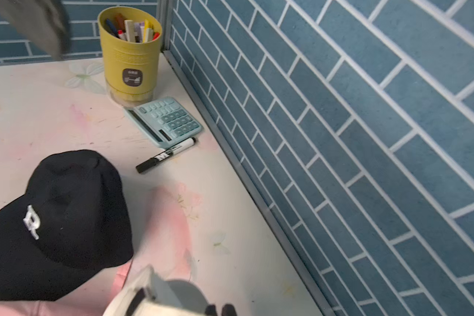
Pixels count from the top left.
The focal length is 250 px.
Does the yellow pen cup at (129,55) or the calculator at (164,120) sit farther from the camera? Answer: The calculator.
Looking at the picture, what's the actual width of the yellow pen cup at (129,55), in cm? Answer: 11.3 cm.
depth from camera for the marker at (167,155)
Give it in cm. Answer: 53.1 cm.
